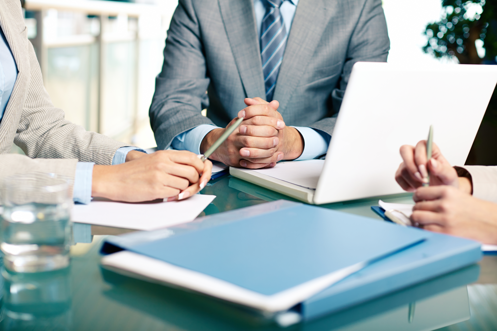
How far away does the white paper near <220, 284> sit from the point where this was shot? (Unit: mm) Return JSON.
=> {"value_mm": 675}
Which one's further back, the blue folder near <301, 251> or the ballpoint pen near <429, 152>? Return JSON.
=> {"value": "ballpoint pen"}
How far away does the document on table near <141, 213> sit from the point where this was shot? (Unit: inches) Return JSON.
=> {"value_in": 37.5}
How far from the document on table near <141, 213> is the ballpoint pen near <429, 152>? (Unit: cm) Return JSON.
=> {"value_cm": 42.7}
